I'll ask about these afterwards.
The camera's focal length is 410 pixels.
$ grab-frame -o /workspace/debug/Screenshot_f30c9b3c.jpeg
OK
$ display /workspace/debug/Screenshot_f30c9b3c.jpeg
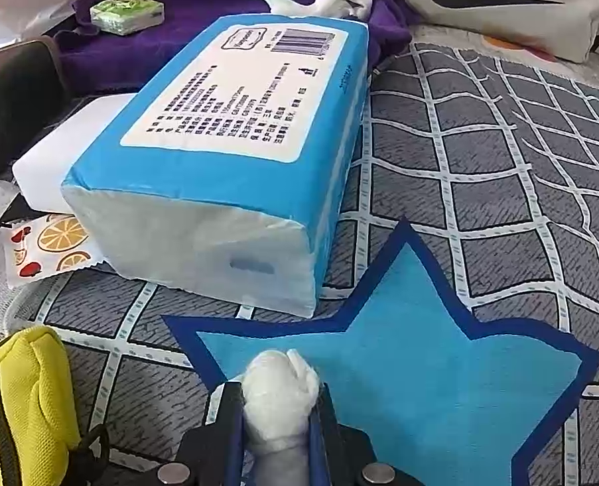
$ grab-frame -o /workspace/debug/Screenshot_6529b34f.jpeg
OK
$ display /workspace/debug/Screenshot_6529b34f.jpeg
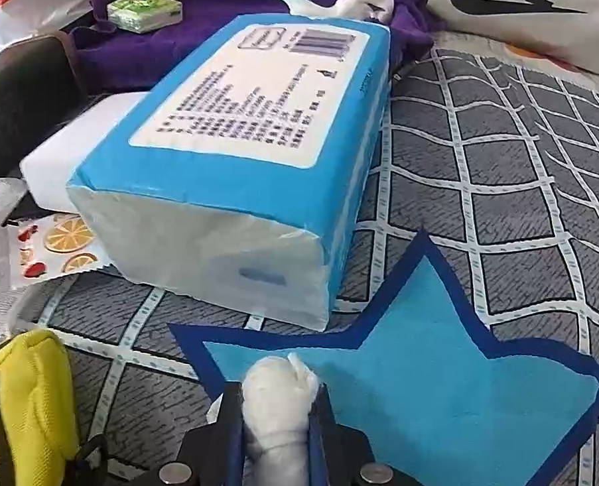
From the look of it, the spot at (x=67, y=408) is 9.9 cm from the camera.
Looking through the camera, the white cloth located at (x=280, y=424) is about 9.7 cm away.
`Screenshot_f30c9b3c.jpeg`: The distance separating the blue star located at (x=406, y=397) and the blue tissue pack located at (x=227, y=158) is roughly 9.6 cm.
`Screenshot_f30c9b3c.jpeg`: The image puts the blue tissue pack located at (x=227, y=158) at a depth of 12.3 cm.
